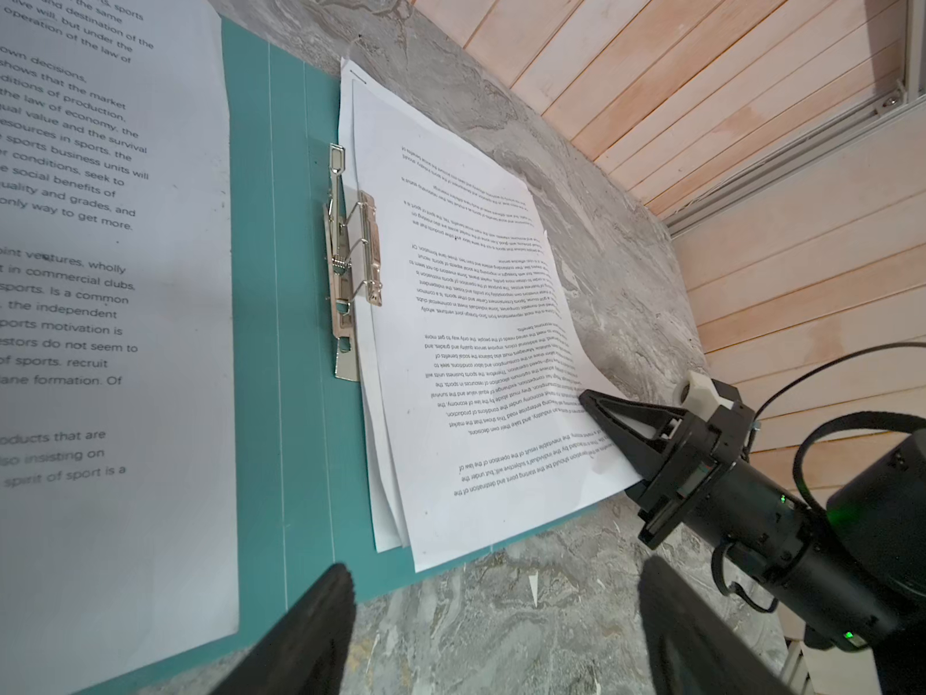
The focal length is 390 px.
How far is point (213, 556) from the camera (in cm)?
15.6
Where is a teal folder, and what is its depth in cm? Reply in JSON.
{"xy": [304, 515], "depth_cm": 18.3}
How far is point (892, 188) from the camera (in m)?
0.606
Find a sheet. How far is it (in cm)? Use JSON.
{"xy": [504, 457], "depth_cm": 27.5}
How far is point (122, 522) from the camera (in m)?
0.141
